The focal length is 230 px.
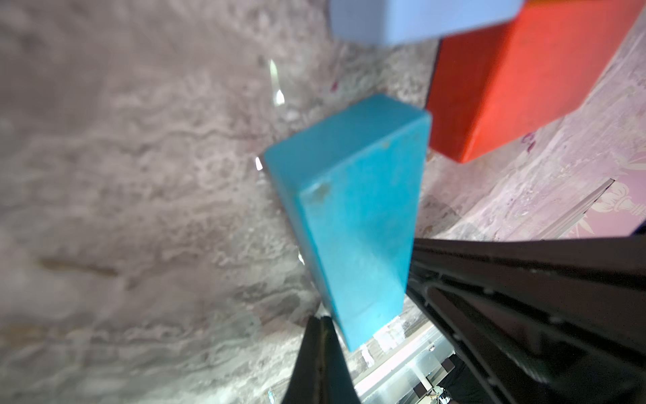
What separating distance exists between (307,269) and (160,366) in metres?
0.047

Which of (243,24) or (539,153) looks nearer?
(243,24)

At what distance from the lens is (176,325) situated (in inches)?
2.26

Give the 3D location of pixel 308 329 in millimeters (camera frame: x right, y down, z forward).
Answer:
(-4, 46, 85)

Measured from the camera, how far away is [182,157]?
3.8 cm

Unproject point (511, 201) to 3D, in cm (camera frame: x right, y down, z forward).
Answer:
(12.6, 0.1, 14.9)

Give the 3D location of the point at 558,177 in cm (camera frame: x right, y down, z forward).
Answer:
(19.0, -1.6, 18.0)

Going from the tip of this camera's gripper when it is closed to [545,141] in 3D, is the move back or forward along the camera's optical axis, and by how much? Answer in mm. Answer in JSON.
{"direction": "forward", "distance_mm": 27}

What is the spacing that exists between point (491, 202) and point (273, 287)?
130mm

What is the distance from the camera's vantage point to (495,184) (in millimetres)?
117

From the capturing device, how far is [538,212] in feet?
0.705

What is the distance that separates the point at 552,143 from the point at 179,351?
19.6cm

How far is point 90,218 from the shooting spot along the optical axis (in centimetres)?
3.6

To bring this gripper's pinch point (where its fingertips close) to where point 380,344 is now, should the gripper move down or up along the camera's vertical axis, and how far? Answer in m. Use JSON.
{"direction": "down", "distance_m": 0.057}

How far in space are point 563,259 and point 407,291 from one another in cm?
5.0

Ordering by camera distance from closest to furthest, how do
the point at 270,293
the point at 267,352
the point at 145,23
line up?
1. the point at 145,23
2. the point at 270,293
3. the point at 267,352

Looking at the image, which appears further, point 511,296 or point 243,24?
point 511,296

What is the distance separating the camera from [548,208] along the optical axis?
0.231 metres

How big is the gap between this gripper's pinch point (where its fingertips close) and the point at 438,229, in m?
0.071

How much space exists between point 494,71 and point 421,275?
69 mm

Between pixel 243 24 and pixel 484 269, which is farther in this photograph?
pixel 484 269

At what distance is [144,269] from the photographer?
45 millimetres

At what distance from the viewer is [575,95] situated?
2.72 inches

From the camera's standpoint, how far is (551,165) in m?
0.152

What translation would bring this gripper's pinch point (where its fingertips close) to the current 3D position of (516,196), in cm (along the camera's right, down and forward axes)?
(13.0, -5.2, 5.4)

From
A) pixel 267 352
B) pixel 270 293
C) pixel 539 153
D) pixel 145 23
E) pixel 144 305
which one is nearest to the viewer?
pixel 145 23

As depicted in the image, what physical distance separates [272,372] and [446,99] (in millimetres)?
121
